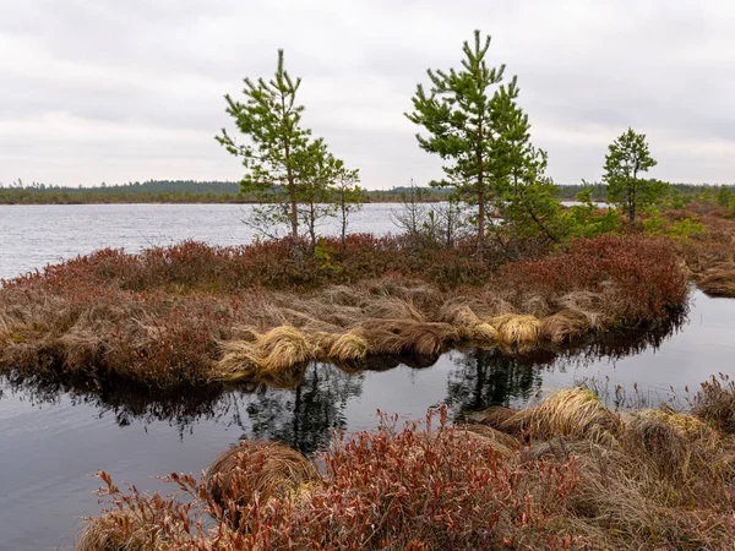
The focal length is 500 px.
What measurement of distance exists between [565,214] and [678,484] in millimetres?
16753

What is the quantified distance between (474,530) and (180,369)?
7.13 m

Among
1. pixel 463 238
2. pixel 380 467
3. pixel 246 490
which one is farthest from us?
pixel 463 238

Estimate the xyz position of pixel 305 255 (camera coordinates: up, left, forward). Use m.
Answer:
(0.75, 2.31, 18.48)

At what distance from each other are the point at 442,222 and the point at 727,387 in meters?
14.6

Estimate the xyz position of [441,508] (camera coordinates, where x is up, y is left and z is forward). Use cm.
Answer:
(-166, -53, 352)

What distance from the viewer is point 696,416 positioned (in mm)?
7160

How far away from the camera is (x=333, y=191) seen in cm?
1870

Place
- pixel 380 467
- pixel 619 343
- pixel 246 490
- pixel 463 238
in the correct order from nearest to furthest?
pixel 380 467 < pixel 246 490 < pixel 619 343 < pixel 463 238

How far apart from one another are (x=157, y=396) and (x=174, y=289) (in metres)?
7.01

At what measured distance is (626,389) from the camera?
880cm

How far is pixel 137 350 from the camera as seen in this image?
31.5 feet

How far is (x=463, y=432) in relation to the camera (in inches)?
181

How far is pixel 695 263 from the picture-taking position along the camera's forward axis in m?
21.4

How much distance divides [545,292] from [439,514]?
1171cm

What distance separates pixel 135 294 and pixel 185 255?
16.1 ft

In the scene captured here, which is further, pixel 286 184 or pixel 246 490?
pixel 286 184

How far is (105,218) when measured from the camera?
73.9 metres

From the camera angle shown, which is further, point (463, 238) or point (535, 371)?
point (463, 238)

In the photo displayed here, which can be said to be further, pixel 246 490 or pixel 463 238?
pixel 463 238

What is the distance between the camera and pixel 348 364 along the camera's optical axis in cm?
1066

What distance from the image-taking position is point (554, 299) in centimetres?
1389

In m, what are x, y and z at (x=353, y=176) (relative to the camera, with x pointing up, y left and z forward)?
(4.01, 0.57, 20.17)
